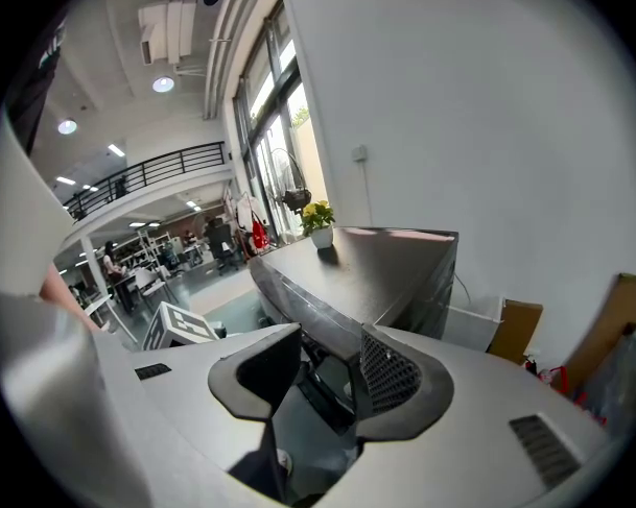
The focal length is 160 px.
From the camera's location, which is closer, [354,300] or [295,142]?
[354,300]

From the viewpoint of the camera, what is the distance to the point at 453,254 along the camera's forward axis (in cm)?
35.1

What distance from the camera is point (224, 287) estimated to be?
2728 millimetres

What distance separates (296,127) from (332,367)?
7.738 feet

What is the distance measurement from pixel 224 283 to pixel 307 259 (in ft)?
10.164

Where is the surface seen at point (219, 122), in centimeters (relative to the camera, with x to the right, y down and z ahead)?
(-330.0, -427.0, 381.6)

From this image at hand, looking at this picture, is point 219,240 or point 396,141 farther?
point 219,240

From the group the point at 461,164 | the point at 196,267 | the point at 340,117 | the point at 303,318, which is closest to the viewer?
the point at 303,318

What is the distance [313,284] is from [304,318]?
0.339ft

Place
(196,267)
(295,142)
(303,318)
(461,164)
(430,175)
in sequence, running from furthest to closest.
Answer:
(196,267), (295,142), (430,175), (461,164), (303,318)

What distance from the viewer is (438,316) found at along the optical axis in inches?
13.54

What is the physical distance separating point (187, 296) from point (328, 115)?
12.214 ft

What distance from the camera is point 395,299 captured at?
21.5 centimetres

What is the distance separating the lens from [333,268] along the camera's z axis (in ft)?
1.222

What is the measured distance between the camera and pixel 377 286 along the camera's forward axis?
26.0cm

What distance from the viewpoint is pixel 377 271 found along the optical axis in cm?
30.6

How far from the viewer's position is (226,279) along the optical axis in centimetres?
308.7

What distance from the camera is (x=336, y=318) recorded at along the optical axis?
0.698 feet

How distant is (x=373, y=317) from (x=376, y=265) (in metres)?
0.159

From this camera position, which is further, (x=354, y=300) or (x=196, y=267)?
(x=196, y=267)

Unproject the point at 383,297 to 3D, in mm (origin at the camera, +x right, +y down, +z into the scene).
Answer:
(101, 68, 227)

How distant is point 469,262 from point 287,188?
2.377 meters

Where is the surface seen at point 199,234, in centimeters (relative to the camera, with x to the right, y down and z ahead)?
(-362.3, -58.4, 424.0)
